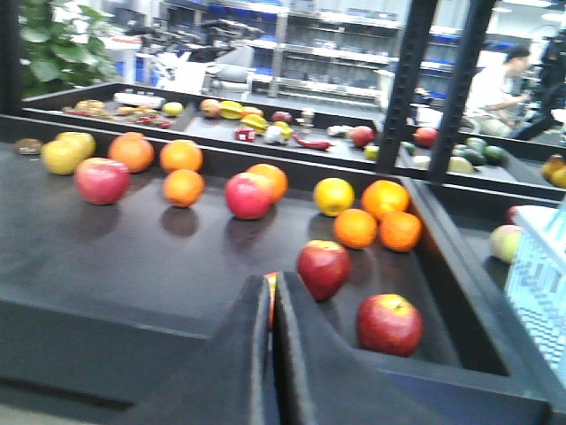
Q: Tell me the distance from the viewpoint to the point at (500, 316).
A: Around 53.5 cm.
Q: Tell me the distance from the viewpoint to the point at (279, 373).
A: Around 12.5 cm.
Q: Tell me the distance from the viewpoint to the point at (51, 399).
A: Around 46.7 cm.
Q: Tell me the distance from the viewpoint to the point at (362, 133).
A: Around 158.4 cm.
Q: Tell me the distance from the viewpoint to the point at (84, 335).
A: Around 43.6 cm.
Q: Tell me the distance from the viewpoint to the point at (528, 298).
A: Around 61.8 cm.
